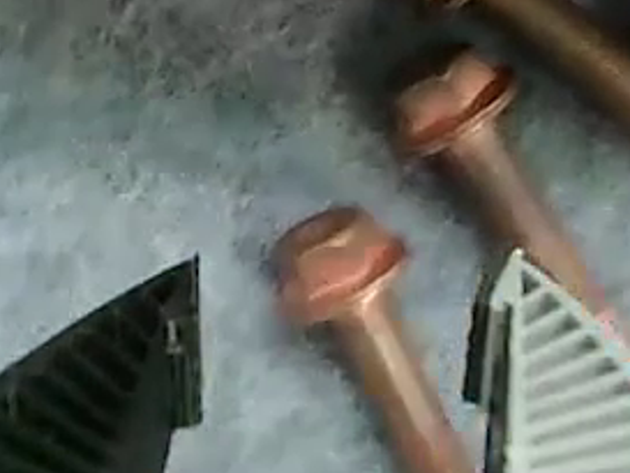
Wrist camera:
1. Please determine how far apart the surface at x=379, y=308 and the surface at x=199, y=144 are. I need it in centimeters. Number only.
3.4
2. Taking the surface at x=536, y=278 as the reference, how far behind it is the surface at x=199, y=144 in depth in centimeters? Number only.
2.7
3. The surface at x=379, y=308 vs the surface at x=123, y=446: is the first one nearer the camera?
No
4. Report the point-to-point distance between the surface at x=303, y=418 and the surface at x=123, y=446. I need it in centimeters. Number only.
5.9
5. What's the distance to the surface at x=446, y=102 from the camera position in centimeters? Number only.
14.0
